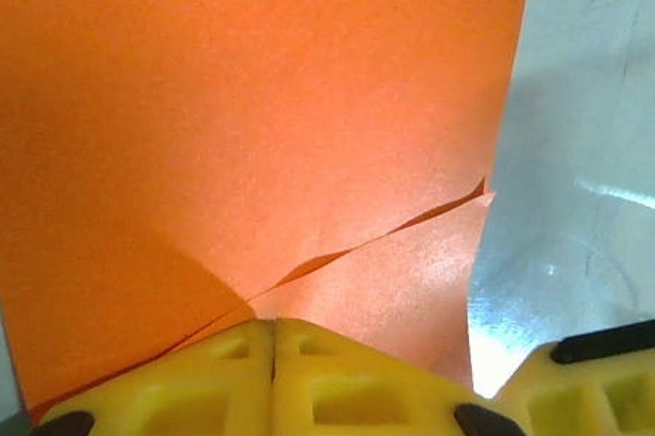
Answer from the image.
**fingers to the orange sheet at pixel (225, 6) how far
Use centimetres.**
The gap is 5.6 centimetres.

